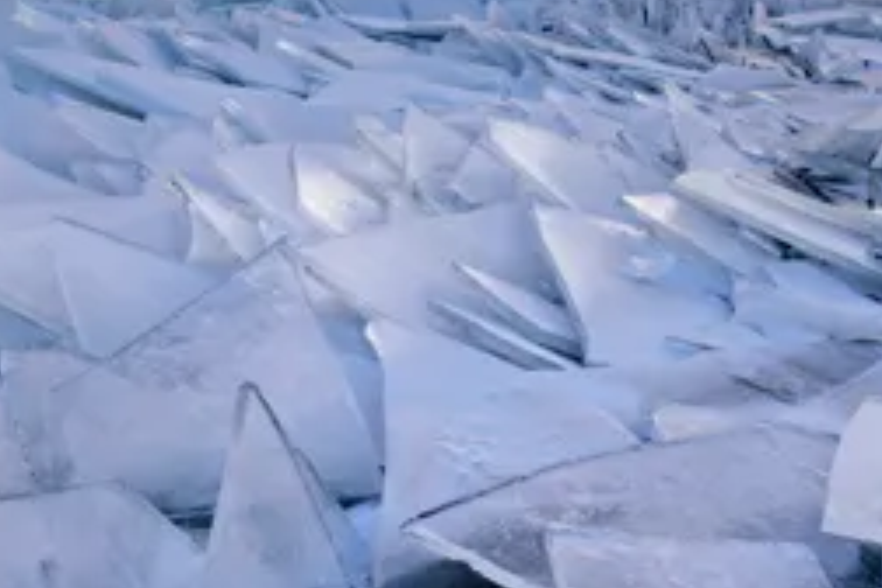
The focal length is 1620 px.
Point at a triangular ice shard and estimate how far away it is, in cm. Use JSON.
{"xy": [642, 502], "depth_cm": 208.8}
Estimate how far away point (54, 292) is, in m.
2.604
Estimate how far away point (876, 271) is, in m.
3.144
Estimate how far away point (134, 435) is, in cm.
218.2
